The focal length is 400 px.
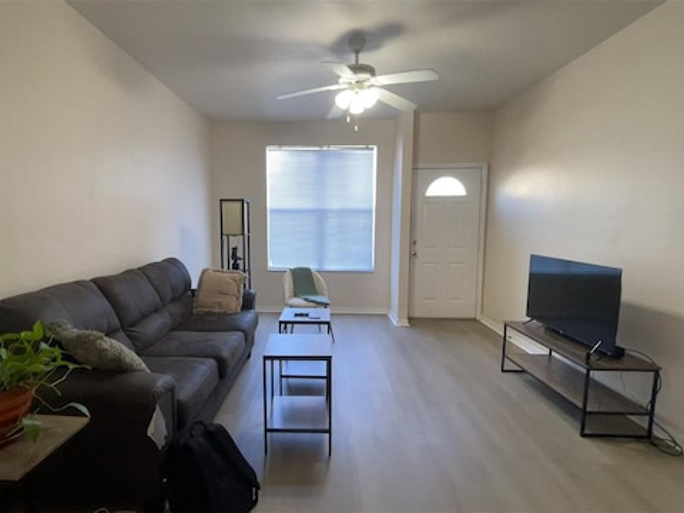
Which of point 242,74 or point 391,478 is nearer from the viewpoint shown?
point 391,478

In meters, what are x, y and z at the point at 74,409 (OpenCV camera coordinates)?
(-1.17, 0.67, 1.68)

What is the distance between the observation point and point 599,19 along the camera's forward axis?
9.45 feet

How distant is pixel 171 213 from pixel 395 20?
284 cm

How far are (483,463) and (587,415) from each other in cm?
100

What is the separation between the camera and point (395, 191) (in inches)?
213

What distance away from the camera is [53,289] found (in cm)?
213

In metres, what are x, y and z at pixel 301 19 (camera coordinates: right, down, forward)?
(-0.28, -1.58, 2.68)

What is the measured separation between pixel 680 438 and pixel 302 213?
4.37 meters

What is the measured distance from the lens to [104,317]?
2399 mm

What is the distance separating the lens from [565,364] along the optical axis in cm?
352

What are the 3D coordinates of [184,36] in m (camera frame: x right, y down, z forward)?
(-1.16, -1.61, 2.87)

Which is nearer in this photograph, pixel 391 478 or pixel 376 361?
pixel 391 478

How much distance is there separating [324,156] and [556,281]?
133 inches

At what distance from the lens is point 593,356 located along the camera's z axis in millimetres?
2827

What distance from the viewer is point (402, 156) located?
5.08 m

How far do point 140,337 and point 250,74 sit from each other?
2.50 m

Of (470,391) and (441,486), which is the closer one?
(441,486)

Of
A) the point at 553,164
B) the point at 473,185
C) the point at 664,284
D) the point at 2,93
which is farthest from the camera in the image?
the point at 473,185

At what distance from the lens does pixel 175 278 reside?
11.8 ft

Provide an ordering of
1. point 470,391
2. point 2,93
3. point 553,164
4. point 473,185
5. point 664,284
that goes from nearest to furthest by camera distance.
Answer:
point 2,93 < point 664,284 < point 470,391 < point 553,164 < point 473,185

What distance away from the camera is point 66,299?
2126 millimetres

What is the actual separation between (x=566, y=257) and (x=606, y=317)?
1.02 m
